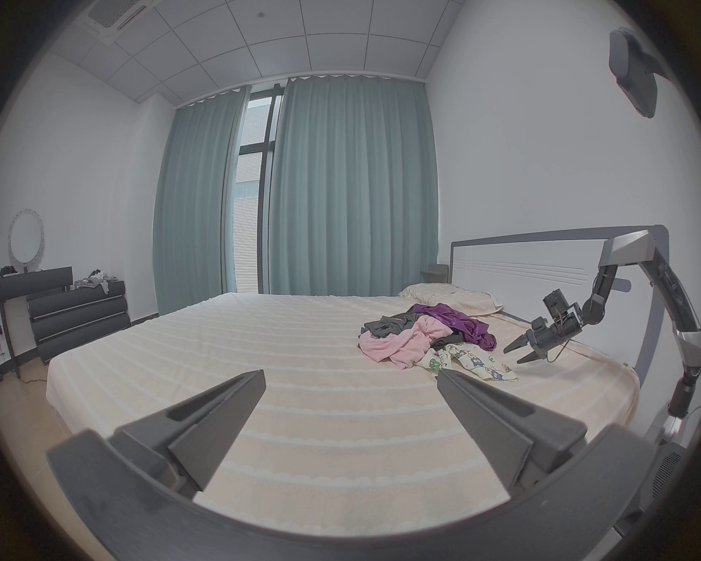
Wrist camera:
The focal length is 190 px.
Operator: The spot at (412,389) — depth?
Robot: 41 centimetres
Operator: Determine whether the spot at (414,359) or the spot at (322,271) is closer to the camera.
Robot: the spot at (414,359)
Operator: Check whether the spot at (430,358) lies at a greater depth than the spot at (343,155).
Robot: no
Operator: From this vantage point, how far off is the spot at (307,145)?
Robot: 163 centimetres
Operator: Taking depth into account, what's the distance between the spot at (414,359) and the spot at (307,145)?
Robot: 203 centimetres
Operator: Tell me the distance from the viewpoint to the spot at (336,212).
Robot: 172 centimetres
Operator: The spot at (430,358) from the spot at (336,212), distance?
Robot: 155 centimetres
